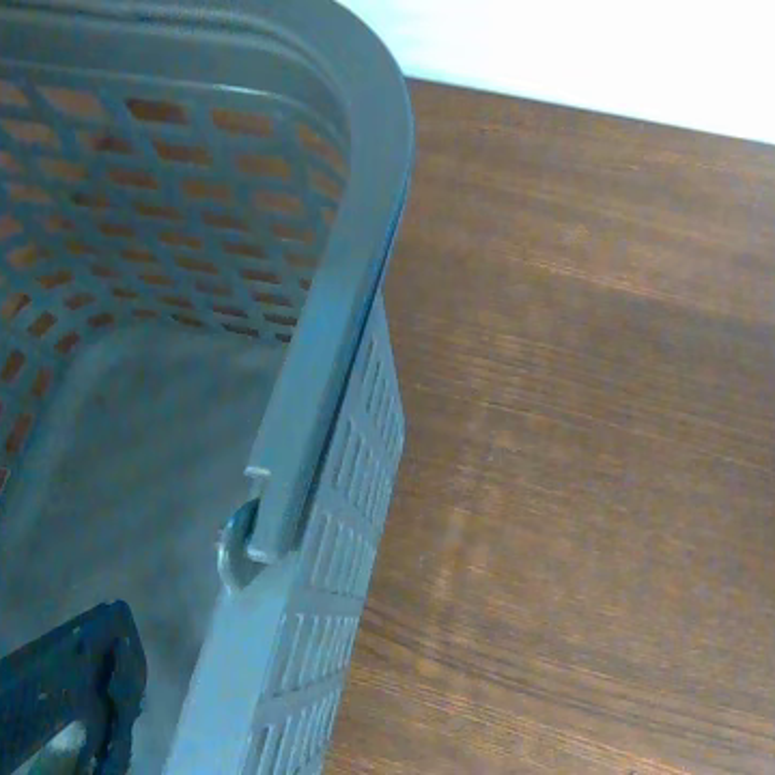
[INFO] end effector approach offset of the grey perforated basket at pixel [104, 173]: 10 in.
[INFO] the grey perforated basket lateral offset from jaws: Left: 7 in.
